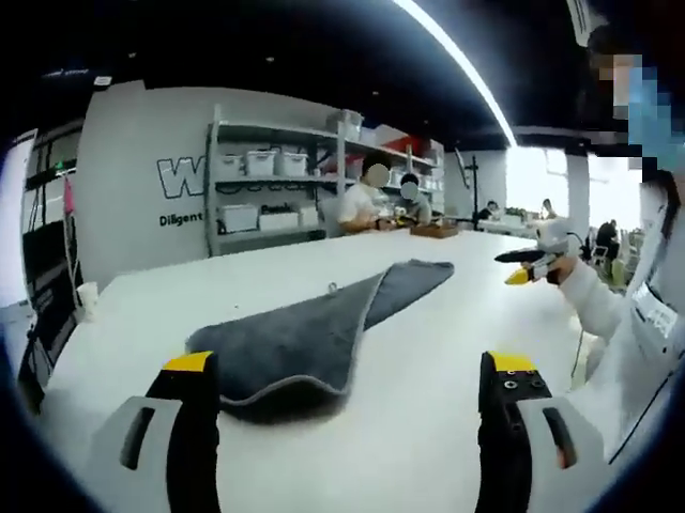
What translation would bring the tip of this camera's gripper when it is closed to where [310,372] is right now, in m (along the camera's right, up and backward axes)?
(-0.040, -0.087, -0.118)

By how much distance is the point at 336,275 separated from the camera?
0.667 metres

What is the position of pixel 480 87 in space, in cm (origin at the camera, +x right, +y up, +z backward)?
(173.1, 221.2, -194.1)

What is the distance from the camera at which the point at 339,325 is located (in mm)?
363

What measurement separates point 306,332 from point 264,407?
0.140 meters

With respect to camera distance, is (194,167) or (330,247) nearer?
(330,247)

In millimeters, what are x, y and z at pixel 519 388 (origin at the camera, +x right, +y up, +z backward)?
(76, -58, -65)

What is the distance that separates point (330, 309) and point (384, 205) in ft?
4.906

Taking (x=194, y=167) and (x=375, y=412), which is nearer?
(x=375, y=412)

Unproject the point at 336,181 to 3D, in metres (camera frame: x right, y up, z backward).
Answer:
(-0.125, 0.893, -2.582)

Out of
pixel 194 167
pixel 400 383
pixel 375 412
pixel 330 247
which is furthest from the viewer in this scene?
pixel 194 167

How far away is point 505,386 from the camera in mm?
69

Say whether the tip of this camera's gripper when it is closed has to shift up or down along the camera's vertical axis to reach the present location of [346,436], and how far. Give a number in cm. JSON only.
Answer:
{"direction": "down", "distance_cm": 12.5}

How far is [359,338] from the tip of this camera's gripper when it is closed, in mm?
226

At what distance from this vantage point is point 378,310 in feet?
1.389

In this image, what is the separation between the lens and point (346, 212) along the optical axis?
5.533ft

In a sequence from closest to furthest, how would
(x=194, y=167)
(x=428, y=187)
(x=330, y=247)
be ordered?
(x=330, y=247), (x=194, y=167), (x=428, y=187)

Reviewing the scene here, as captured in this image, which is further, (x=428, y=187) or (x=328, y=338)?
(x=428, y=187)

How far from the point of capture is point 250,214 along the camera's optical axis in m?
2.235

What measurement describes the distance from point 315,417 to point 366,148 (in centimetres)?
331.4

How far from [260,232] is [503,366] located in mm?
2312

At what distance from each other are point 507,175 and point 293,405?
6.425 meters

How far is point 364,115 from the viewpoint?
3607mm

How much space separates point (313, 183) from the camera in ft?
10.029

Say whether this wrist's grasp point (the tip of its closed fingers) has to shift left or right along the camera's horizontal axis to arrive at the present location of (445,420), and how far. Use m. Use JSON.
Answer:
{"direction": "right", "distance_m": 0.106}

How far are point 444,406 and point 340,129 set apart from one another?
2849 mm

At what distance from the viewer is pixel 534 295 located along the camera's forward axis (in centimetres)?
43.7
